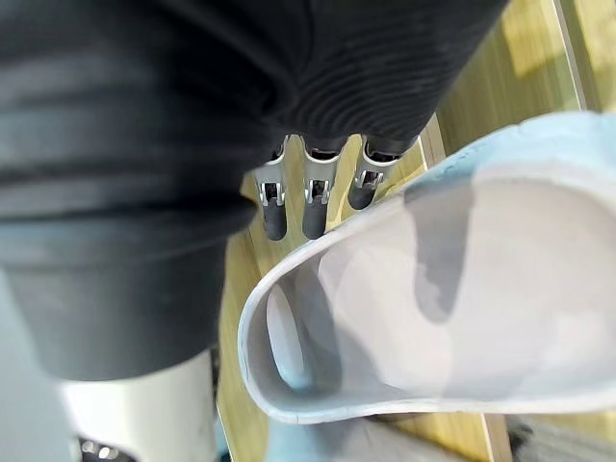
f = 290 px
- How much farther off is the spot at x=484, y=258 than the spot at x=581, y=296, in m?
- That's about 0.023 meters.
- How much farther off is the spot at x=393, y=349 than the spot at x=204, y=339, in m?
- That's about 0.118 meters.
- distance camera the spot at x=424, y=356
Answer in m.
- It's 0.174 meters away.
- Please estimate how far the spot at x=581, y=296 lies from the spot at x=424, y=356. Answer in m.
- Just about 0.091 meters.
